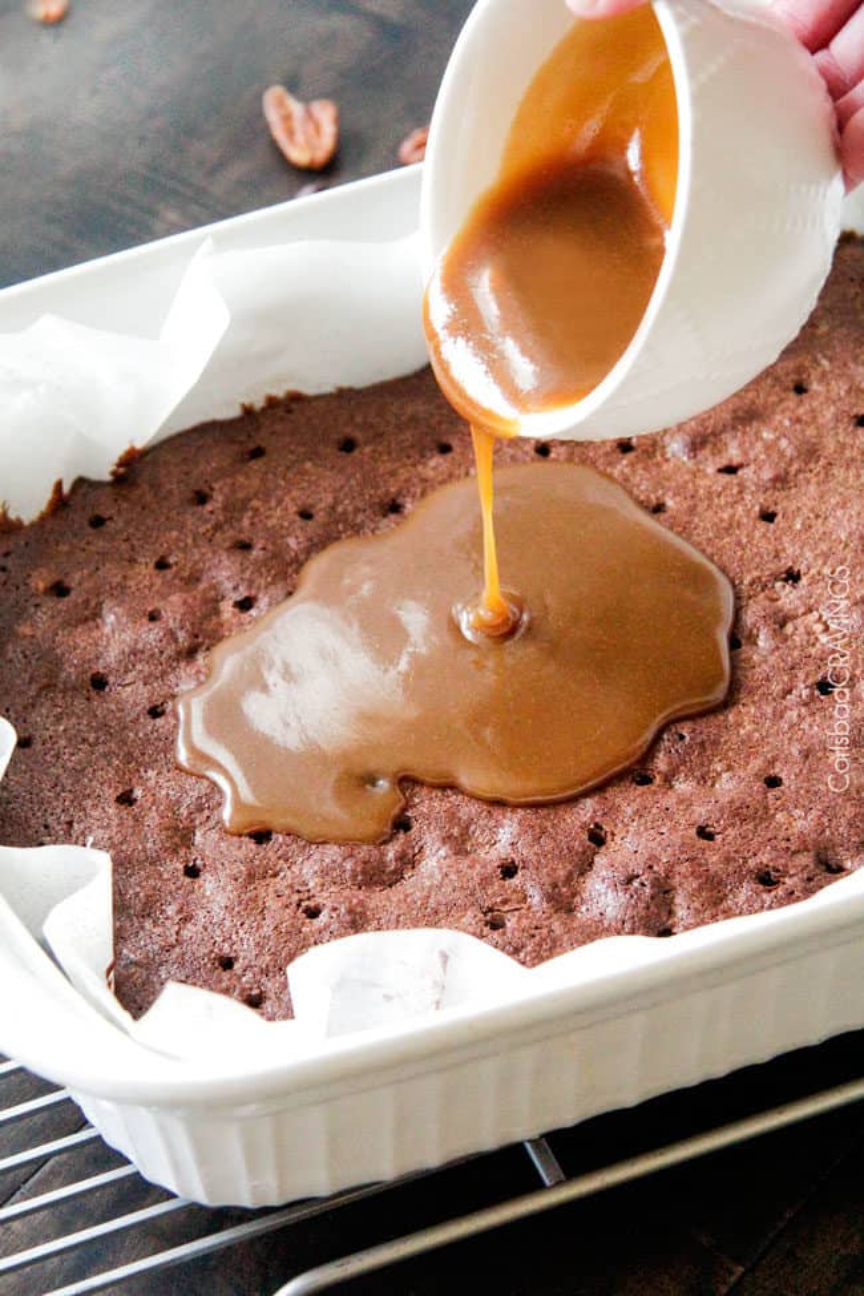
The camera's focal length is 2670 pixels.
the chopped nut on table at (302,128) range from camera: 76.4 cm
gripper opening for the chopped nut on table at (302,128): 2.0 cm
